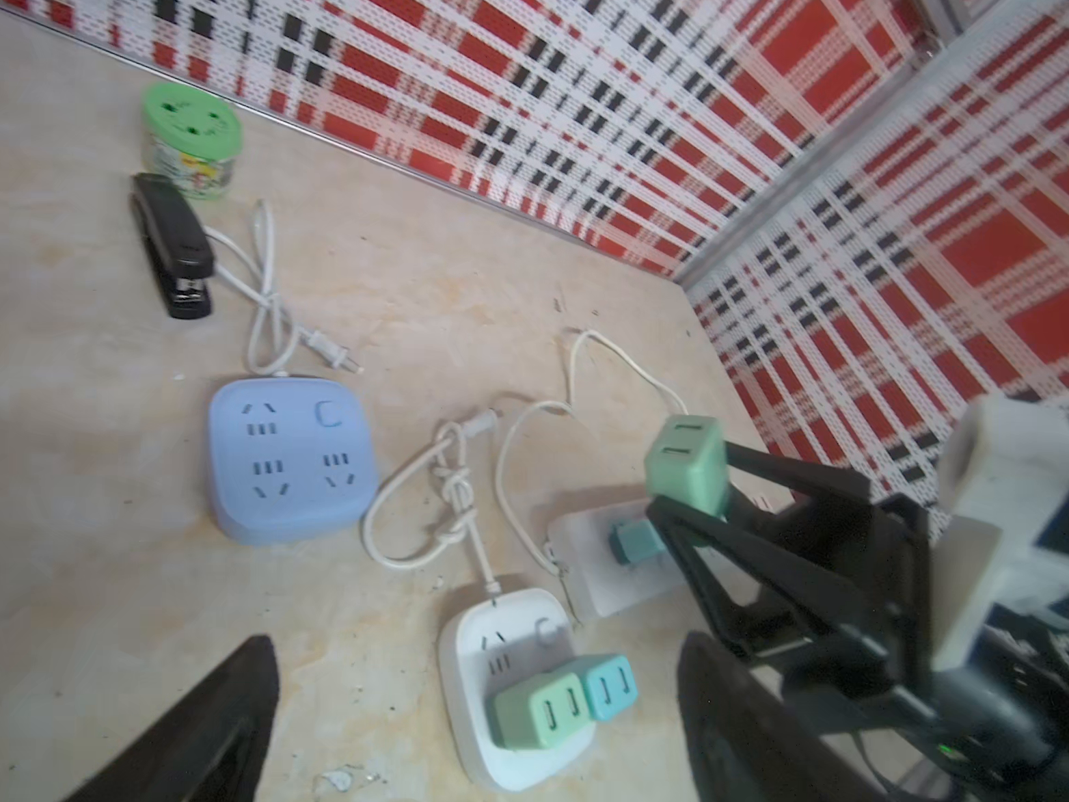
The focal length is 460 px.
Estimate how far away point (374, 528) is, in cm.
33.1
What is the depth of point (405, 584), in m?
0.321
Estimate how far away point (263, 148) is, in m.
0.465
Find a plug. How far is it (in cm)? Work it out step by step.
Location: (538, 710)
Endpoints: (493, 728), (585, 697)
Apparent size = √((585 - 493)² + (728 - 697)²) = 97 px
True size ≈ 5.4 cm
Distance = focal length × true size / apparent size = 460 × 5.4 / 97 = 25.6 cm
